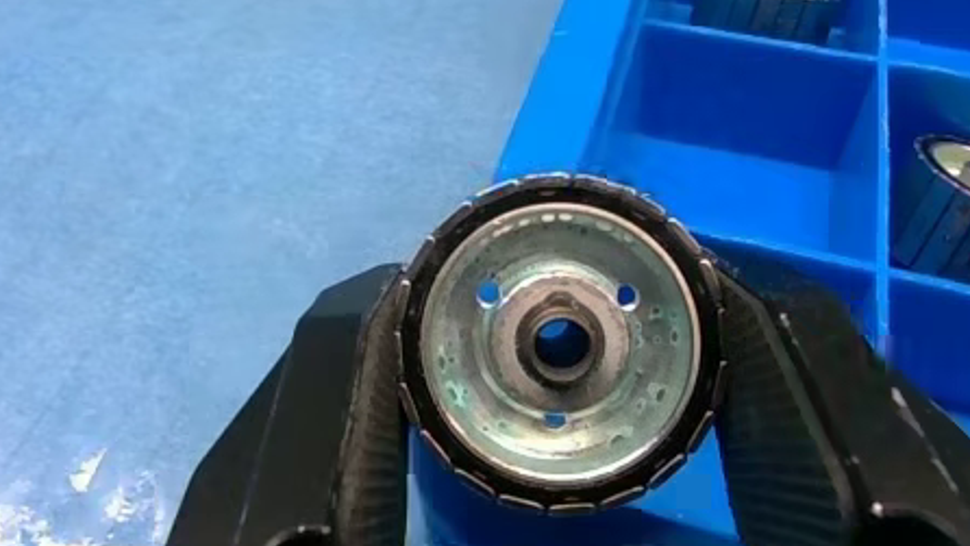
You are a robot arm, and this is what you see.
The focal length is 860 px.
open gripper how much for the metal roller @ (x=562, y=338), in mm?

32 mm

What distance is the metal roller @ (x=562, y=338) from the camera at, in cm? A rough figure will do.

9 cm

